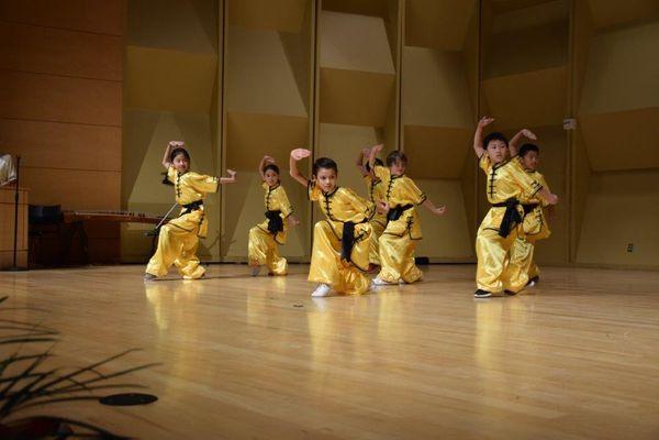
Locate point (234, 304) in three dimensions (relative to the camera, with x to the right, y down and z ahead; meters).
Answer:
(-0.60, 0.53, 4.84)

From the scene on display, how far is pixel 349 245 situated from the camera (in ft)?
18.1

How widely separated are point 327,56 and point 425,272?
3588mm

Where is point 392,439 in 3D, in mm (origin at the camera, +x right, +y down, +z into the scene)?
(137, 475, 1654)

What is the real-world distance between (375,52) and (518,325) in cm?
783

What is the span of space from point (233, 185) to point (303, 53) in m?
2.12

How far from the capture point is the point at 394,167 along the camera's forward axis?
6.92 meters

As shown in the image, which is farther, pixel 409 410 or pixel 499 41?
pixel 499 41

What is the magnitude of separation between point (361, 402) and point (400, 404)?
0.34ft

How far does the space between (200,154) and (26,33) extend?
2.61 meters

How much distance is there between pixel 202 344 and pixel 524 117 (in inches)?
357

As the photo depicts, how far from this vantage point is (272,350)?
9.66 ft

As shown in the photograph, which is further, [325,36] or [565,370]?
[325,36]

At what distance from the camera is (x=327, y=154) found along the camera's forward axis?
11.0 metres

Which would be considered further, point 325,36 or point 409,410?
point 325,36

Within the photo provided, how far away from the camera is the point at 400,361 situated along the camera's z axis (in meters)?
2.74

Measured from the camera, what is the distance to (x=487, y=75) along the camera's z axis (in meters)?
11.5

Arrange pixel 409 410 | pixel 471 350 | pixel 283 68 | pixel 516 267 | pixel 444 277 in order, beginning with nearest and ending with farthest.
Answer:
pixel 409 410
pixel 471 350
pixel 516 267
pixel 444 277
pixel 283 68

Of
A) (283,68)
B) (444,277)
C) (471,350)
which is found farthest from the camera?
(283,68)

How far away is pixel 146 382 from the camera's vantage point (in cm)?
226

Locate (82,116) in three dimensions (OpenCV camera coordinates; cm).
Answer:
(-311, -131, 962)

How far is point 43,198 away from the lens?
938 centimetres

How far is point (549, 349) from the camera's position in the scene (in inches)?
120
